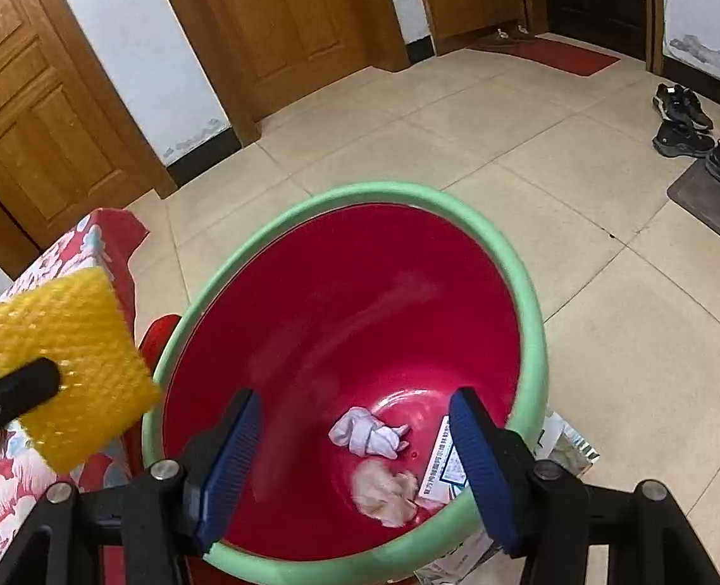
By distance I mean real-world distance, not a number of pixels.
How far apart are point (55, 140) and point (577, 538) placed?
6.885 ft

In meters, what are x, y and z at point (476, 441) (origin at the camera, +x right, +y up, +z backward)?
(0.030, -0.039, -0.093)

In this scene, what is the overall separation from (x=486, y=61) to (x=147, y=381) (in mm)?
2080

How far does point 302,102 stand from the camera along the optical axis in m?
1.83

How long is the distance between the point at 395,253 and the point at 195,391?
0.595ft

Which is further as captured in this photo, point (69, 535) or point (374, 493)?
point (374, 493)

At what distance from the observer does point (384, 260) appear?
30.0 centimetres

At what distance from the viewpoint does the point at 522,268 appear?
0.594ft

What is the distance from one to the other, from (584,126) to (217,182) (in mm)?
1465

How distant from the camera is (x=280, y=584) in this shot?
12.6 cm

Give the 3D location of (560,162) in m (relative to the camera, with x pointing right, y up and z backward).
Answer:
(0.619, 0.400, -1.036)

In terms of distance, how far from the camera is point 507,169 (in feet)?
3.53

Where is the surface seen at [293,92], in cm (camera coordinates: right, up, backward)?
(-34.4, 105.5, -183.7)

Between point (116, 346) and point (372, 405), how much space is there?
0.31m

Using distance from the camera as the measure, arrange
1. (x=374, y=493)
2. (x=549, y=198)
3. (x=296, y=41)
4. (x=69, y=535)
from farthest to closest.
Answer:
(x=296, y=41) → (x=549, y=198) → (x=374, y=493) → (x=69, y=535)

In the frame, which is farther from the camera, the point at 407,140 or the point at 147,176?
the point at 147,176

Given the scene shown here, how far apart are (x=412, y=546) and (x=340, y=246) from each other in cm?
22.0

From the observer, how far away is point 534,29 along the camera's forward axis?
182.7 cm

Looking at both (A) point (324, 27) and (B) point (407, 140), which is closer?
(B) point (407, 140)

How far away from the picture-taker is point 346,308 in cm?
34.6

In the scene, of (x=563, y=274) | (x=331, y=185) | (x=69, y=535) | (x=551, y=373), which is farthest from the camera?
(x=331, y=185)

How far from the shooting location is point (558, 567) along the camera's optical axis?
0.05 meters

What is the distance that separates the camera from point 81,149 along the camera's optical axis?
4.661 feet
